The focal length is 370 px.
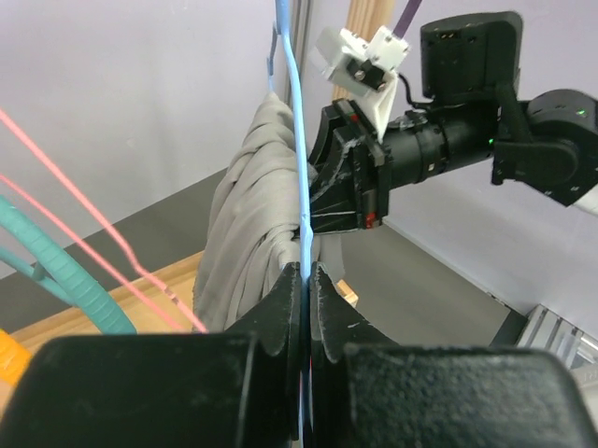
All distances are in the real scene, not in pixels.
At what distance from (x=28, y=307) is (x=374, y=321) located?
609 millimetres

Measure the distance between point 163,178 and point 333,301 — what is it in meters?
0.774

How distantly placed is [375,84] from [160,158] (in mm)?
627

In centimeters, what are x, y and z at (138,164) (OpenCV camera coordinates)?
(-33.2, -12.0, 72.9)

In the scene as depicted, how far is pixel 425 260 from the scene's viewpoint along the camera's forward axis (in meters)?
0.805

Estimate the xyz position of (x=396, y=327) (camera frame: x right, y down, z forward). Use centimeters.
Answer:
(17.4, 19.3, 68.4)

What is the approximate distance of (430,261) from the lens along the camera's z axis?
31.77 inches

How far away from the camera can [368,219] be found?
1.036ft

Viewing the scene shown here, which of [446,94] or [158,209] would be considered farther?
[158,209]

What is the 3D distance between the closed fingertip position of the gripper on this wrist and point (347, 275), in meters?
0.614

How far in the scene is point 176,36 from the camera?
2.079 ft

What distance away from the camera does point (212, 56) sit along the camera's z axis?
2.342 feet

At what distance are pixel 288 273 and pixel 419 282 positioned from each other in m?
0.687

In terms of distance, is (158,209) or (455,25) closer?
(455,25)

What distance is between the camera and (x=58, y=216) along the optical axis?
2.169 ft

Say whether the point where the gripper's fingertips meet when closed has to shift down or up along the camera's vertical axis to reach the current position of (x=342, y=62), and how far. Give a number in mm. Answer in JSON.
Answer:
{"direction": "up", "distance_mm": 123}

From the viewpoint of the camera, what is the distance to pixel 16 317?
23.72 inches

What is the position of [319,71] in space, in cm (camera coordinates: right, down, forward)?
(3.6, -36.1, 85.5)

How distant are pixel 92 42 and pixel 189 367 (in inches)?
26.01

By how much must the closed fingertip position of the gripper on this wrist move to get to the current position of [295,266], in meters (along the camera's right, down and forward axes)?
(-0.004, -0.003, -0.008)

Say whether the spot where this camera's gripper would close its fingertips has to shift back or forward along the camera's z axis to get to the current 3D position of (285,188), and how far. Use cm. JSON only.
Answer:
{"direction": "forward", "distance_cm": 13.2}

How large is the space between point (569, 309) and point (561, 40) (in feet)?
1.628

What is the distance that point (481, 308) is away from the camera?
737mm

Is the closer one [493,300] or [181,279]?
[181,279]

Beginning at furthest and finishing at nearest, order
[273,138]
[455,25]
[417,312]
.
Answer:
[417,312] > [273,138] > [455,25]

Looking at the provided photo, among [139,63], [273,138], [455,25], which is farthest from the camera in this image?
[139,63]

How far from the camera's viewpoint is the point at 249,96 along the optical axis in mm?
851
